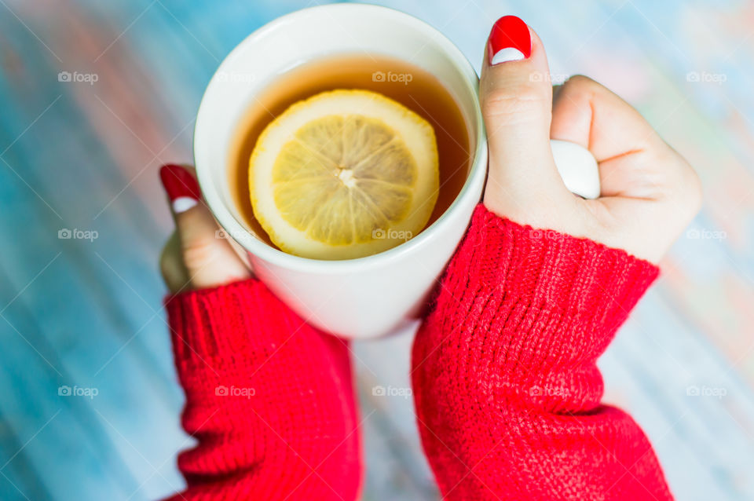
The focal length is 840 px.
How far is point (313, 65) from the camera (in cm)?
27.1
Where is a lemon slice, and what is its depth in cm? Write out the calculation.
Location: (343, 175)
Edge pixels: (250, 197), (436, 153)
Span in the image = sqrt((436 - 250)**2 + (197 - 153)**2) = 191 px
True span ~ 5.9 cm
Distance = focal length * true span / span in the image = 840 * 5.9 / 191 = 25.9 cm
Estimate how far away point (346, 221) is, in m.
0.256
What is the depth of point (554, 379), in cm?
25.8
